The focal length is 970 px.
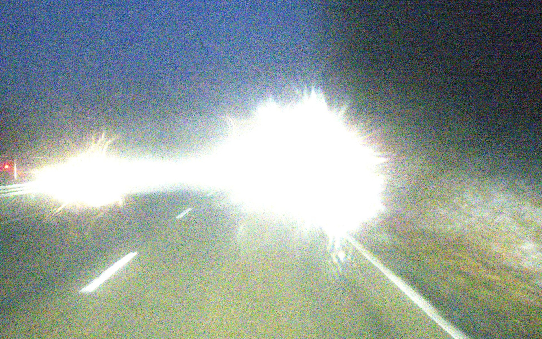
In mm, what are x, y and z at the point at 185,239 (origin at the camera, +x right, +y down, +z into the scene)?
(-1493, 1301, 17214)

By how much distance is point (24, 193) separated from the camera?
60.1m

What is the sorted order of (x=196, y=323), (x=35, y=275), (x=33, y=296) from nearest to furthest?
(x=196, y=323) → (x=33, y=296) → (x=35, y=275)

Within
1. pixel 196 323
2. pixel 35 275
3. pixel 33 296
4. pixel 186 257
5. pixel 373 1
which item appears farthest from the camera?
pixel 373 1

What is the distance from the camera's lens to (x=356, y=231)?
18.7 meters

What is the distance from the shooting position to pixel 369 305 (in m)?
9.82

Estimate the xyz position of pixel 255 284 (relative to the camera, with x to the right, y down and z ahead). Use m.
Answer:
(-0.17, 1.38, 11.38)

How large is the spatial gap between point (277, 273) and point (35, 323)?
4.14 m

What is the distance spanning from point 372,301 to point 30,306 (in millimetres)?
3490

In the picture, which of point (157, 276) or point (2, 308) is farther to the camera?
point (157, 276)

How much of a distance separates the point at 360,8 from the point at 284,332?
30.7 m

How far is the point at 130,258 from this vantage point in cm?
1380

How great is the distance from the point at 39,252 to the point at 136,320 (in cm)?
639

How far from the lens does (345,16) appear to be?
148ft

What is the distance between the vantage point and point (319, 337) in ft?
26.8

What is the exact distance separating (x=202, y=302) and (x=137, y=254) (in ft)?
15.7

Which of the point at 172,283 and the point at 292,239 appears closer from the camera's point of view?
the point at 172,283

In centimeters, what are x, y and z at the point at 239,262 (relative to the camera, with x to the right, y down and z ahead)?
(-41, 133, 1357)

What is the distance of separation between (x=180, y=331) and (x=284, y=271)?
426 cm

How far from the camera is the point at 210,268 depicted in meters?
12.7

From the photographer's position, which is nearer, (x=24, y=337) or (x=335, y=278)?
(x=24, y=337)

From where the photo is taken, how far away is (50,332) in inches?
326

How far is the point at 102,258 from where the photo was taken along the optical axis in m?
13.8
